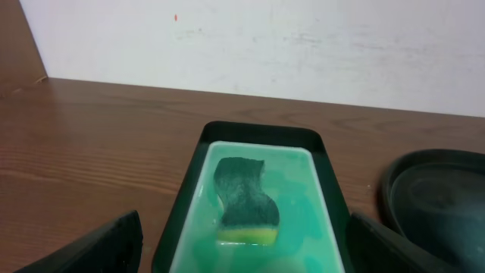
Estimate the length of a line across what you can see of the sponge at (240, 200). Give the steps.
Physical size ≈ 5.8 cm
Opposite edges: (222, 202), (272, 199)
Size in the image = √((272 − 222)² + (202 − 199)²) = 50 px
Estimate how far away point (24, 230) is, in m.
0.263
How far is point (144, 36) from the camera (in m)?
0.553
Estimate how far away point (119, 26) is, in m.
0.547
